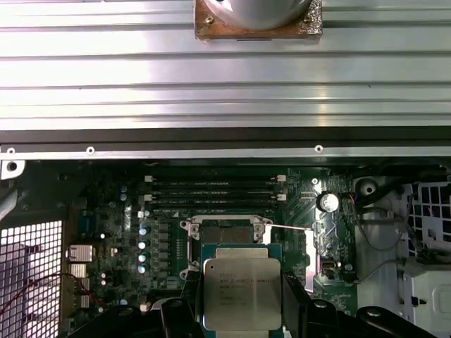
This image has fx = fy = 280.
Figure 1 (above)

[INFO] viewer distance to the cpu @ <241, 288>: 0.15 meters
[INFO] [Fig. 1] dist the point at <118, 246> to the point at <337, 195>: 0.25 meters
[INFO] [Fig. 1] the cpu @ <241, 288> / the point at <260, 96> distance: 0.25 meters
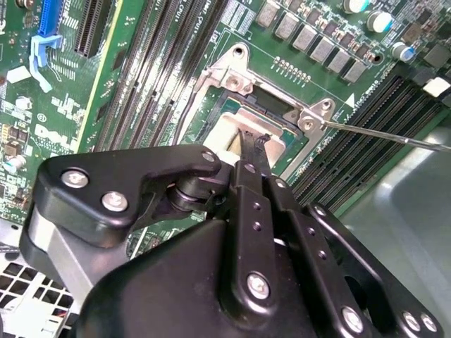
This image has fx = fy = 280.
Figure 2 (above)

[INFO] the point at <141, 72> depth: 0.14 meters
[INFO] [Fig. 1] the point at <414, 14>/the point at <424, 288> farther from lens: the point at <414, 14>
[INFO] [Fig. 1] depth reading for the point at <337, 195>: 0.31 meters
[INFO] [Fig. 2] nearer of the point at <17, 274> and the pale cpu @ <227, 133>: the pale cpu @ <227, 133>
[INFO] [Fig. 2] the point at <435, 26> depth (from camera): 0.13 meters
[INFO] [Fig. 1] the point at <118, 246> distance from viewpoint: 0.31 meters
